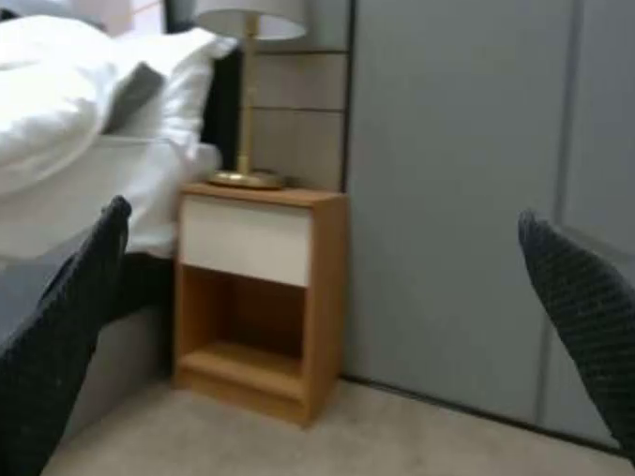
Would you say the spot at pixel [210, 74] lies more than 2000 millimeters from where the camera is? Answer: Nope
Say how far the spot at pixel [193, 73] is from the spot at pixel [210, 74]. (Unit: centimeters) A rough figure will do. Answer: 8 centimeters
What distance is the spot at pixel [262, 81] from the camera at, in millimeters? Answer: 1337 millimeters
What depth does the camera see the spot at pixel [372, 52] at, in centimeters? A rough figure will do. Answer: 122 centimeters
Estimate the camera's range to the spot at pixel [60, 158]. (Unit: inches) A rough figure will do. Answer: 32 inches
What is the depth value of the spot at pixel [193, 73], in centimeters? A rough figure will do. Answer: 125 centimeters
